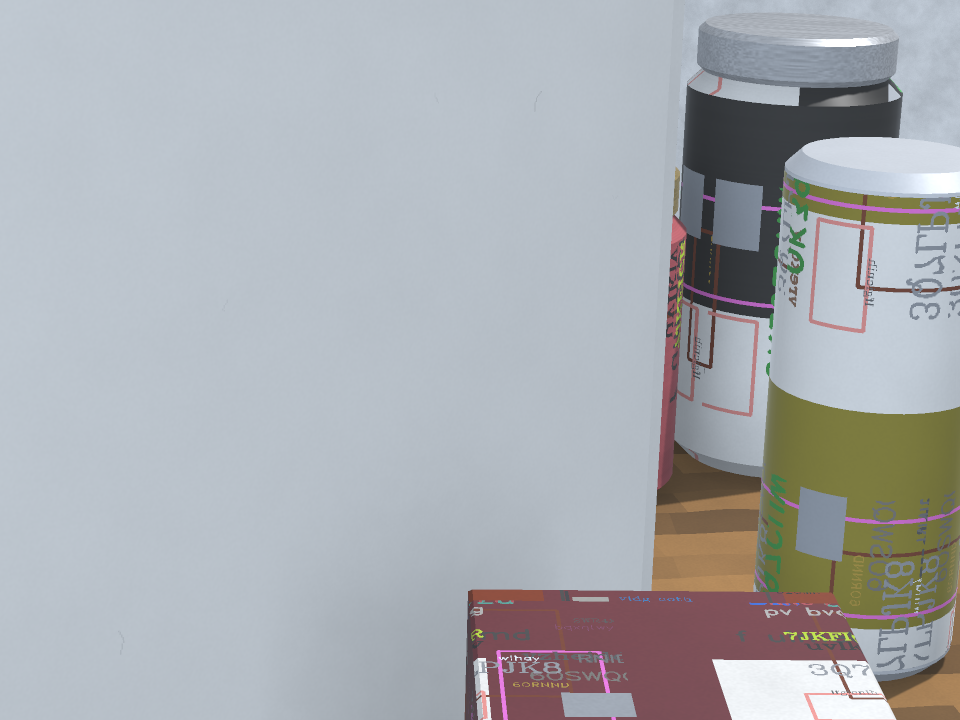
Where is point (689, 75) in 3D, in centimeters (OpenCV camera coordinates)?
(35.1, -47.7, 335.8)

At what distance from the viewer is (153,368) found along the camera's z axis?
0.351 metres

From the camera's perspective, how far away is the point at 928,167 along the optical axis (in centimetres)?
48.5

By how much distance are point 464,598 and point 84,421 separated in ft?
0.340

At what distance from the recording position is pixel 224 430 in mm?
365

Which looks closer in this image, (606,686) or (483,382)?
(606,686)

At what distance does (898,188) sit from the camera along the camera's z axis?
1.562 ft

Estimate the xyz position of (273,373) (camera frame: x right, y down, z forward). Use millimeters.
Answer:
(-38, 2, 369)

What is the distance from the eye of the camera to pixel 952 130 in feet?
10.442

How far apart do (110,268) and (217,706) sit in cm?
9.1

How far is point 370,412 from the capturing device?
386mm

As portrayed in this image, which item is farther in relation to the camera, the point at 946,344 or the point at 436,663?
the point at 946,344

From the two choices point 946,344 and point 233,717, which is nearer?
point 233,717

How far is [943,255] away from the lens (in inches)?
18.96

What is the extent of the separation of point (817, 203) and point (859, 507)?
3.04 inches

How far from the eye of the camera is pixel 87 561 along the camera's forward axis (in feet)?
1.157

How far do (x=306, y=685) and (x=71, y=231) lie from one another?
109mm
